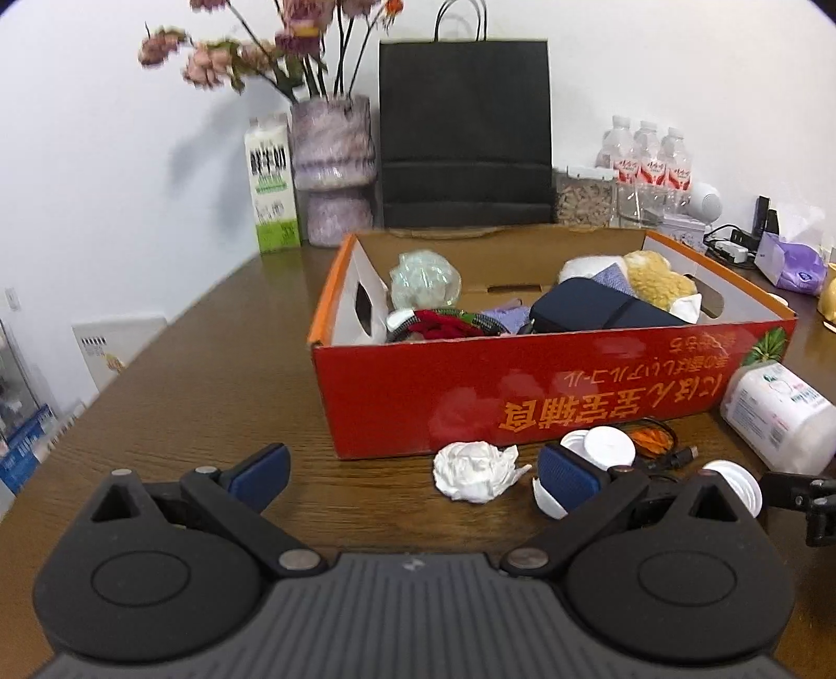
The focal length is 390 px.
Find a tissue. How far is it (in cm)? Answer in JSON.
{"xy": [474, 472], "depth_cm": 17.6}
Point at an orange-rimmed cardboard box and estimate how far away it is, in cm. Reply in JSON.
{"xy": [410, 397], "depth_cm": 18.2}
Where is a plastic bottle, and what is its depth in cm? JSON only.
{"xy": [616, 154], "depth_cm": 55.7}
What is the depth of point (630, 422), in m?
0.206
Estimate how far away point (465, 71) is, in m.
0.463
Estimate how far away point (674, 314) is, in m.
0.264
